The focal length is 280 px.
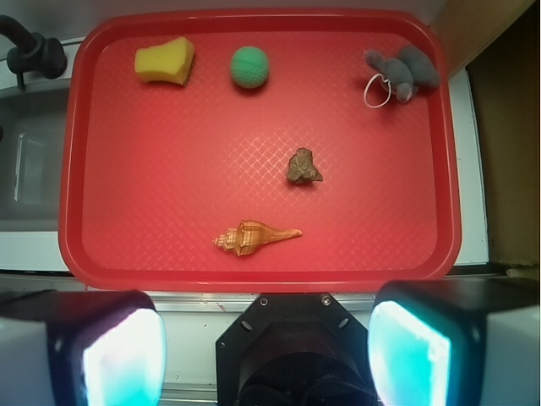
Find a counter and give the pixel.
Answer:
(24, 249)

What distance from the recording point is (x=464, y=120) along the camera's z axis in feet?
1.021

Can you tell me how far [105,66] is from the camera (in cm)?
31.3

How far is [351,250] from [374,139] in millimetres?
124

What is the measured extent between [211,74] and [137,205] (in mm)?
167

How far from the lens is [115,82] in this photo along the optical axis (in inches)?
12.22

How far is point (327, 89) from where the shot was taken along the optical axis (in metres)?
0.309

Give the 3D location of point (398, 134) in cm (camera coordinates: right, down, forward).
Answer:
(15.7, -8.1, 30.4)

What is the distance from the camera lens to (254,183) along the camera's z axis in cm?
29.8

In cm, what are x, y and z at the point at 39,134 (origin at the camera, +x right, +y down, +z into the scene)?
(-26.8, -9.0, 32.3)

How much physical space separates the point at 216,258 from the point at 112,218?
0.395 ft

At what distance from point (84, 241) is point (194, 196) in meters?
0.129

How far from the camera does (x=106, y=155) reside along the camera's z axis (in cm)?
30.2

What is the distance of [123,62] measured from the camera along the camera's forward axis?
0.313 meters

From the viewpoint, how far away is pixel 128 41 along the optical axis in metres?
0.316
